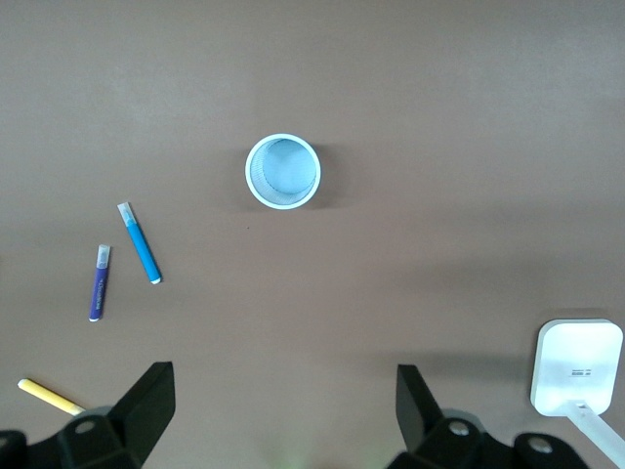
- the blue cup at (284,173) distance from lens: 543mm
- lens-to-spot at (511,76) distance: 500mm
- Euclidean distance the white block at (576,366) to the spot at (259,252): 523mm
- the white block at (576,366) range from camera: 582mm
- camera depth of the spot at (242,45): 506mm
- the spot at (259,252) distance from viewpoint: 577mm
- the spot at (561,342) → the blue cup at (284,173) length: 491mm
